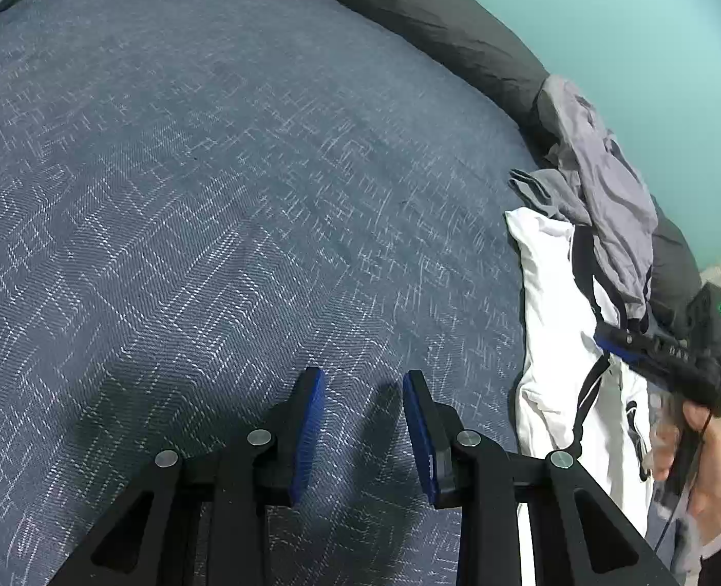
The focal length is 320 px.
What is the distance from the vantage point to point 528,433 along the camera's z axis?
0.152m

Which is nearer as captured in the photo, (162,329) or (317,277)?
(162,329)

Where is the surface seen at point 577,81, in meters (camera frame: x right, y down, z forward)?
(0.592, -0.578, 0.564)

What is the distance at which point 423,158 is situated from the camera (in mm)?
248

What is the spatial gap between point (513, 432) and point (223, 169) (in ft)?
0.687

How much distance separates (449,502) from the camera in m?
0.062

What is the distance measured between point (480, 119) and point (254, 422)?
1.712ft

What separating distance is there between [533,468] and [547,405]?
0.417ft

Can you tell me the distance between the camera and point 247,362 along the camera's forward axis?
102 millimetres

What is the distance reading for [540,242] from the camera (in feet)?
0.922

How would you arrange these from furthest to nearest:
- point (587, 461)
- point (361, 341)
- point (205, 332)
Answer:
point (587, 461) → point (361, 341) → point (205, 332)

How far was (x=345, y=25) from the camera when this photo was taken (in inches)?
13.95

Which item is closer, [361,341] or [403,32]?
[361,341]

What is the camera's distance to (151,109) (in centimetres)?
11.8

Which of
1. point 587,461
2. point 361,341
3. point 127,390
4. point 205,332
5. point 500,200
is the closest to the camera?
point 127,390

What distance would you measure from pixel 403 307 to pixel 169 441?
0.118 meters

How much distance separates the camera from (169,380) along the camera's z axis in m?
0.084

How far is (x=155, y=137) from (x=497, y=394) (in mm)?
224

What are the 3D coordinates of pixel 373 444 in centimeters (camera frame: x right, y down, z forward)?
(0.5, 5.8, 11.1)

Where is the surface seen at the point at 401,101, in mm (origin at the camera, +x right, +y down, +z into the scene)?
(44, -203, 291)

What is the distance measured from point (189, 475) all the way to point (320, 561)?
0.183 feet

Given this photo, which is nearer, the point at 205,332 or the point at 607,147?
the point at 205,332

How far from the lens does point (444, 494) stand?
0.061 meters
